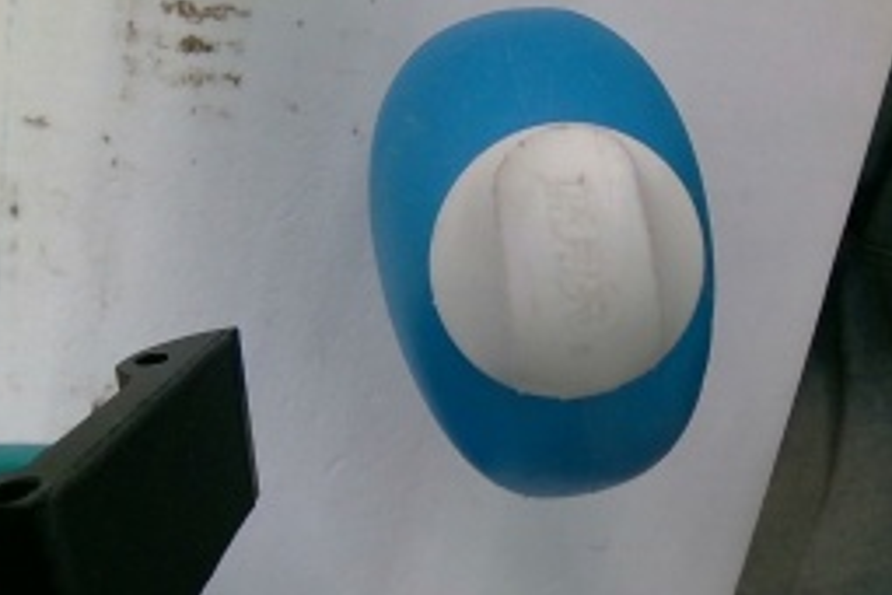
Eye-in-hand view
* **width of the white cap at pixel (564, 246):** 3.1 centimetres.
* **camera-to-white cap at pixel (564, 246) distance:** 8.0 centimetres.
